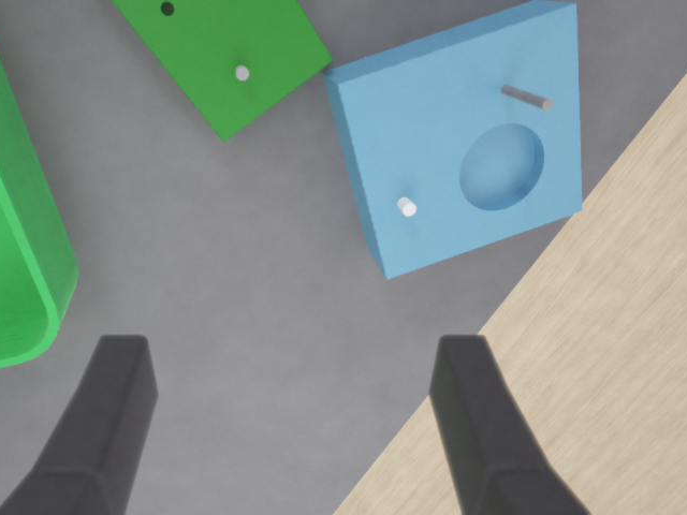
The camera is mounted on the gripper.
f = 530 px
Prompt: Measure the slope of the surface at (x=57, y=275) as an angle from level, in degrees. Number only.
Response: 90

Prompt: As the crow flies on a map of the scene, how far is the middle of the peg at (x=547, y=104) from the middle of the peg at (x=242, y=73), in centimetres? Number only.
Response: 14

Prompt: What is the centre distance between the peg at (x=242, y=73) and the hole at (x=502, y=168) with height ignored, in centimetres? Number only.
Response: 15

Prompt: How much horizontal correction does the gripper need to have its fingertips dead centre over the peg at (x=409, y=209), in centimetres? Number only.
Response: 10

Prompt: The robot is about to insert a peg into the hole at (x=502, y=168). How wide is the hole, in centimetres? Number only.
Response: 5

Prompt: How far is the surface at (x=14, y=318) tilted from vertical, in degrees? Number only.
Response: 0

